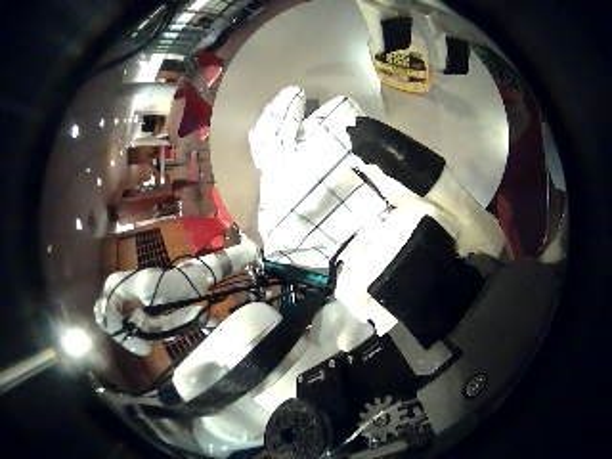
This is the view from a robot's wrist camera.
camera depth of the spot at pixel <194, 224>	1.14 metres
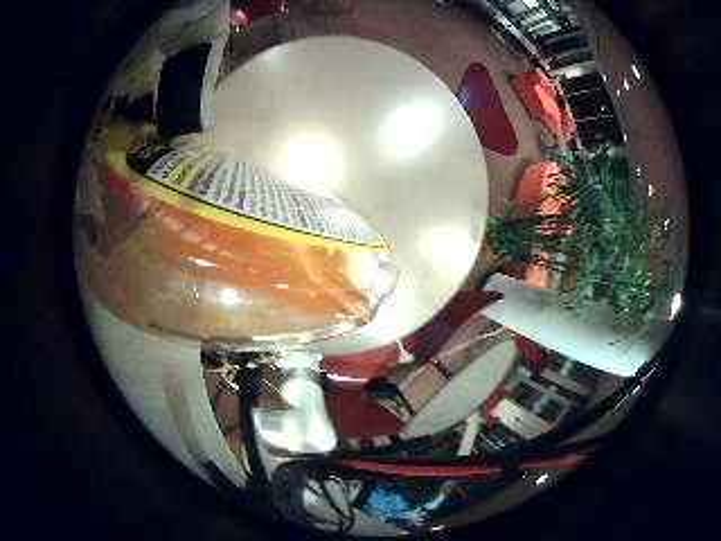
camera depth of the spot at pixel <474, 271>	1.69 metres
